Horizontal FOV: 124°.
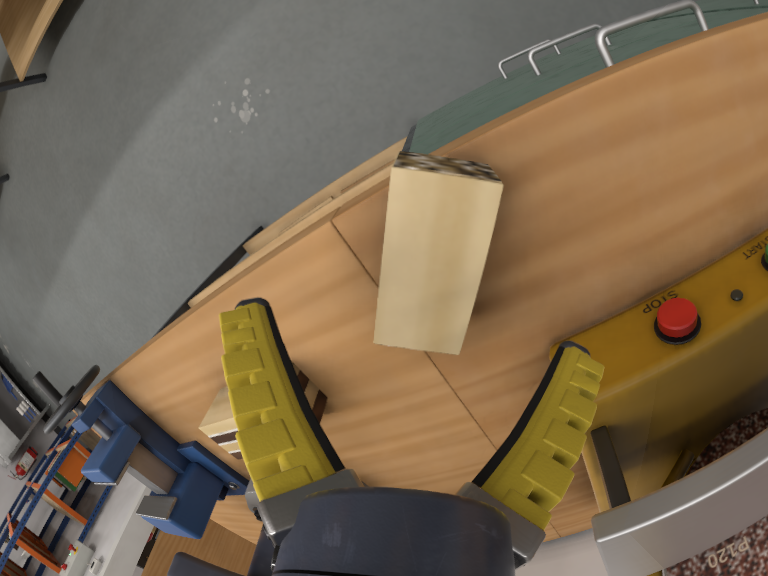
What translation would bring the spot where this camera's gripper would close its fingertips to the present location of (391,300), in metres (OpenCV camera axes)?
(-0.007, -0.016, 0.064)

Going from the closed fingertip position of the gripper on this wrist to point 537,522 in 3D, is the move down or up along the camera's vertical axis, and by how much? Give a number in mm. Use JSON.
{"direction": "down", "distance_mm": 27}

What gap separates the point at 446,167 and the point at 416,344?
9.7 centimetres

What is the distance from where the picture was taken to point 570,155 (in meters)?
0.17

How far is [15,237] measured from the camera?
1.35m

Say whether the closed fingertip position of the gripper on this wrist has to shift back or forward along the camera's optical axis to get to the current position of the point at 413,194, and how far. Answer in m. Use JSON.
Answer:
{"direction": "forward", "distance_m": 0.033}

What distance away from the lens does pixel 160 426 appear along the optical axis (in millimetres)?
380

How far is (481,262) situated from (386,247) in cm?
4.6

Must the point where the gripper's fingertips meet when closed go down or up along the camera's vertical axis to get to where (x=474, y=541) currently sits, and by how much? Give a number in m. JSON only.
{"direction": "down", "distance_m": 0.020}

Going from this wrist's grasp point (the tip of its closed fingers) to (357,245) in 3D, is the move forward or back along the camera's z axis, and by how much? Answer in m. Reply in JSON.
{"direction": "forward", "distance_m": 0.094}

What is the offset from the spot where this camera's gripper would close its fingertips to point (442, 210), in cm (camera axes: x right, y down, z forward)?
(1.6, -5.7, 3.5)

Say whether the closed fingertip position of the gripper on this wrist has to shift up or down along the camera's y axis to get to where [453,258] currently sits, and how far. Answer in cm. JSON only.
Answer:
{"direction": "up", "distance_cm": 3.7}

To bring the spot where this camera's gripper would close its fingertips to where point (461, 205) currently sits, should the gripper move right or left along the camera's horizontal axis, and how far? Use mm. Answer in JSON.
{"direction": "right", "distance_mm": 24}

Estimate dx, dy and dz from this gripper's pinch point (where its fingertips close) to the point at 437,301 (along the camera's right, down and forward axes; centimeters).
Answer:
(1.7, -1.6, 6.1)

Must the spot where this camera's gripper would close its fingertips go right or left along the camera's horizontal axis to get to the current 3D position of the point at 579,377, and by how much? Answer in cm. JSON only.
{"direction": "right", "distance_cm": 5.2}

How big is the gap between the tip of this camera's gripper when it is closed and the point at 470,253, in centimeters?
6.7

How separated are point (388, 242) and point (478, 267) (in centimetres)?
4.5

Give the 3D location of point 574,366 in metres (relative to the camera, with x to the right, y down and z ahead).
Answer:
(0.063, 0.026, 0.104)

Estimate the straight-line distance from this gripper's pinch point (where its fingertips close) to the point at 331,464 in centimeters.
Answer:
5.6

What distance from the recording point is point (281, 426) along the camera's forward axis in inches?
3.01
